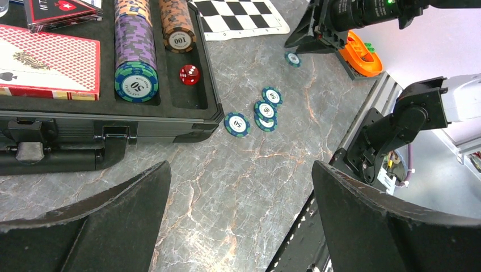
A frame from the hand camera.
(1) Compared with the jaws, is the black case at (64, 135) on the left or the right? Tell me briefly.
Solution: Left, as far as I can tell.
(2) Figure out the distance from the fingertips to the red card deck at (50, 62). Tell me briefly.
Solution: Approximately 18.8 cm.
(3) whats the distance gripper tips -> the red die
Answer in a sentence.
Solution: I estimate 18.0 cm.
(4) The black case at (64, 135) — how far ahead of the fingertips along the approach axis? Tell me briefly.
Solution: 5.6 cm forward.
